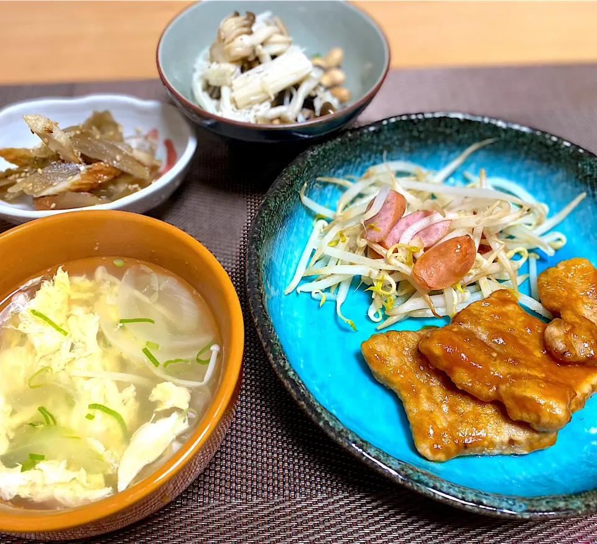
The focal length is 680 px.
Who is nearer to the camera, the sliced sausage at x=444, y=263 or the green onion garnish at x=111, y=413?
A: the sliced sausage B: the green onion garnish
B
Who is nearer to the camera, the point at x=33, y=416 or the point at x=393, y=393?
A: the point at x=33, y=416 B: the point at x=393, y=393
A
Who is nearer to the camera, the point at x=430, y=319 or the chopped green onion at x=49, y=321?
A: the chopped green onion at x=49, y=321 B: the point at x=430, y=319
A
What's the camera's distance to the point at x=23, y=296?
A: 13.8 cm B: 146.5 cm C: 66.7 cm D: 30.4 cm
D
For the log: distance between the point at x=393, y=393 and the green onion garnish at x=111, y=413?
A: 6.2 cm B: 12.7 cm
B
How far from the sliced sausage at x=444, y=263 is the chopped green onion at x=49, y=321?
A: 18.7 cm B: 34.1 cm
A
